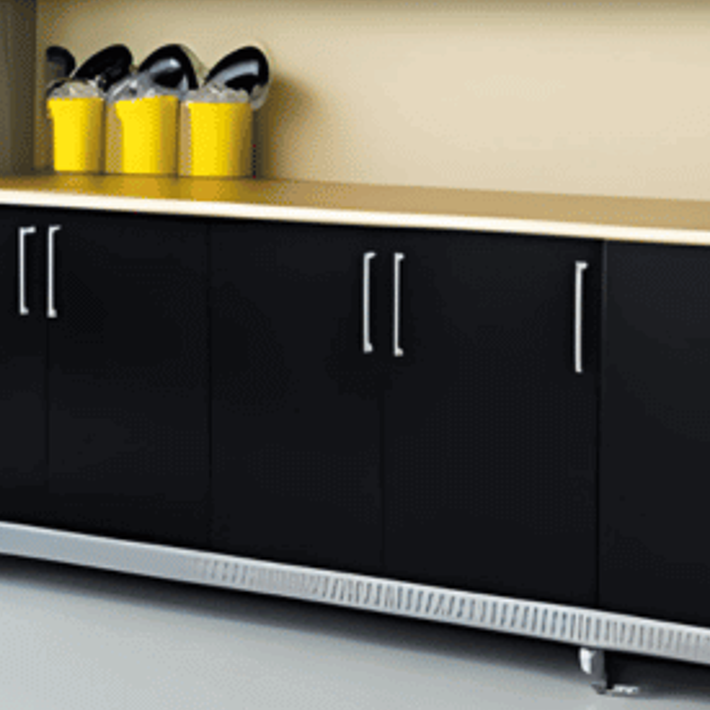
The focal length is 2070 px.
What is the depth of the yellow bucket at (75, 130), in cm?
517.2
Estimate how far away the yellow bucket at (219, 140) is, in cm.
496.1
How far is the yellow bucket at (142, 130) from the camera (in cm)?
506.2
